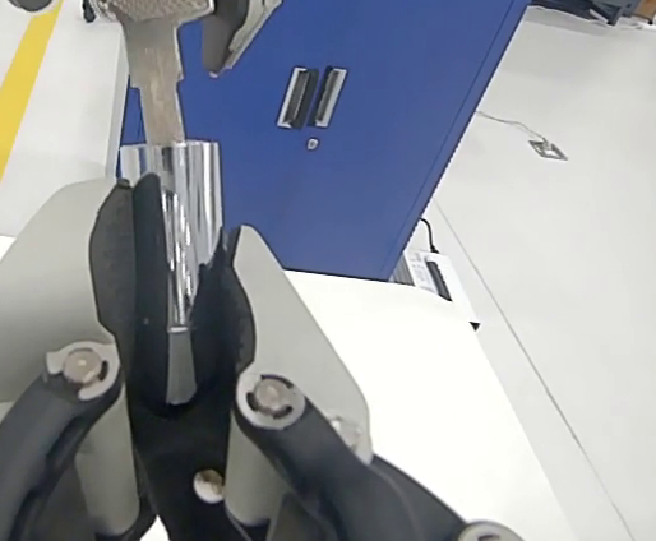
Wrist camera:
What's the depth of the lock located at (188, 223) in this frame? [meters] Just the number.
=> 0.11
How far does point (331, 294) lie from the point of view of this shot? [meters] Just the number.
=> 0.56
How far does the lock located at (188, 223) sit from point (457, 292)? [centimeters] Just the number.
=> 149
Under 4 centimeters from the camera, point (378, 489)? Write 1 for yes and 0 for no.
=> 0
